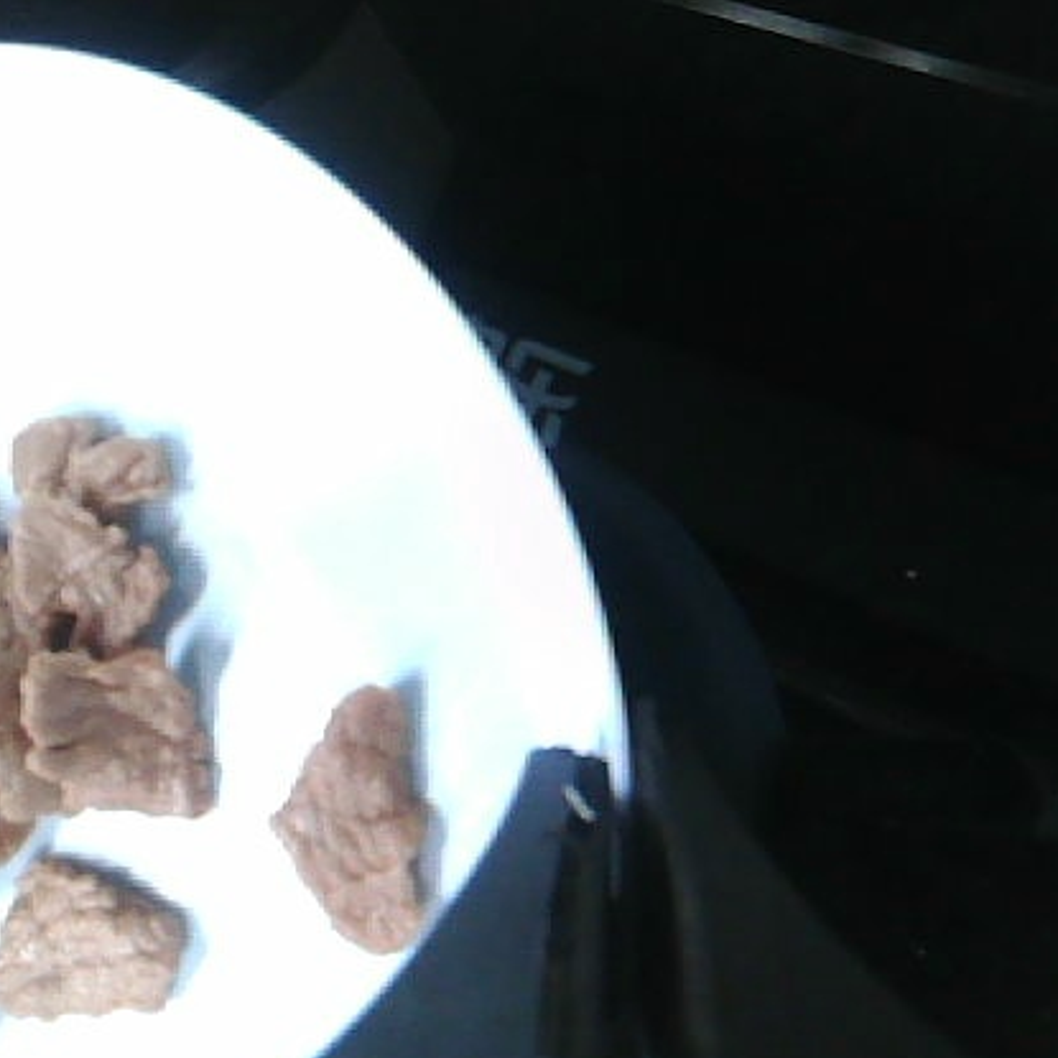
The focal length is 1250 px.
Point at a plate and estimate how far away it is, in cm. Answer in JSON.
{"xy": [31, 230], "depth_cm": 14.3}
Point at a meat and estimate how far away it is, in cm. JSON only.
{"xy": [350, 824], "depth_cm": 13.5}
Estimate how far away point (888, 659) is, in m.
0.178
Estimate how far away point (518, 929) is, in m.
0.082
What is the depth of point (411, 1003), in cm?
7.4
